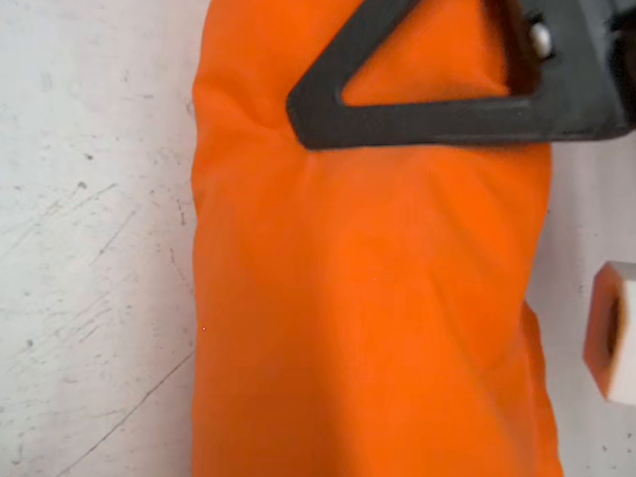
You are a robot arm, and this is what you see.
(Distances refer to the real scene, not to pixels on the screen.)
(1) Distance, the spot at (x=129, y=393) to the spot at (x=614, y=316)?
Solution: approx. 5.5 inches
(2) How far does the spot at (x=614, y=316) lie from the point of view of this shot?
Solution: approx. 6.8 inches
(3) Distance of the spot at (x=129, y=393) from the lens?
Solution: approx. 6.1 inches
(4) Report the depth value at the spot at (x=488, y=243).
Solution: approx. 5.9 inches
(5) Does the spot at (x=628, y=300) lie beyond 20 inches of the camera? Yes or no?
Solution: no
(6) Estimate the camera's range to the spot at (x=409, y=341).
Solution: approx. 5.2 inches
